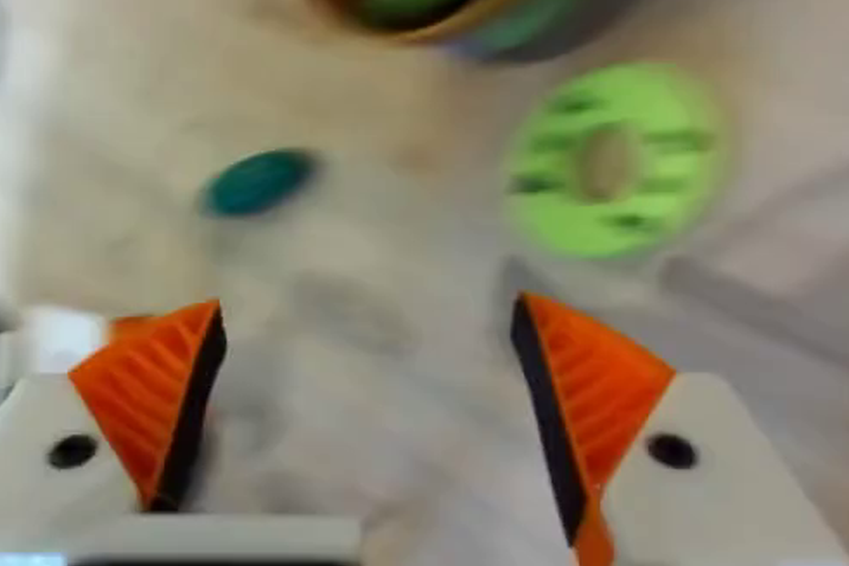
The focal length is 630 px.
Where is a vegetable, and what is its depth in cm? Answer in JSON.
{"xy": [258, 180], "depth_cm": 41.5}
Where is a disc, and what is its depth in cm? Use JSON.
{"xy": [612, 149], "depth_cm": 30.1}
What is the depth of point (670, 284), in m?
0.31
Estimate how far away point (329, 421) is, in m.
0.43
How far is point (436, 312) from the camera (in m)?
0.38
